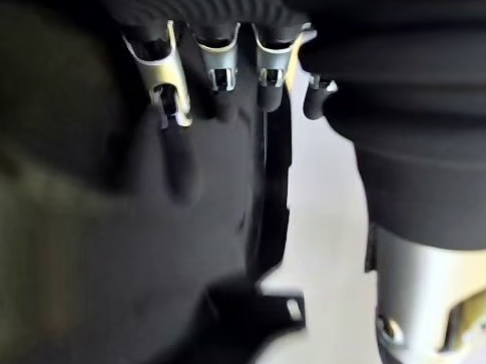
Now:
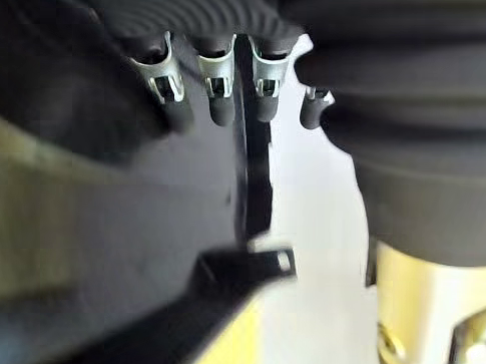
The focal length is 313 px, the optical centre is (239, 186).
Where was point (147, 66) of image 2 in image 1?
on the gripper
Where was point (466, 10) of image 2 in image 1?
on the gripper
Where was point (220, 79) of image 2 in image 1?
on the gripper
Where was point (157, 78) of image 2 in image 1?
on the gripper
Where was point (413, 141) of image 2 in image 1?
on the gripper
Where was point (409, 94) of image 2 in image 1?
on the gripper
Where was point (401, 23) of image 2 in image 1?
on the gripper
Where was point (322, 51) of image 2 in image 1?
on the gripper
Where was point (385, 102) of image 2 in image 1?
on the gripper
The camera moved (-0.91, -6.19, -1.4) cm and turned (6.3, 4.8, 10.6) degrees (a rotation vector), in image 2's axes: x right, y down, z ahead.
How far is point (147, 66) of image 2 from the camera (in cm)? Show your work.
Match in image 1: it moves with the camera, so can't triangulate
Estimated depth ≈ 11.1 cm
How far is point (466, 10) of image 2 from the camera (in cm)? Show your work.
Match in image 1: it moves with the camera, so can't triangulate
Estimated depth ≈ 4.5 cm
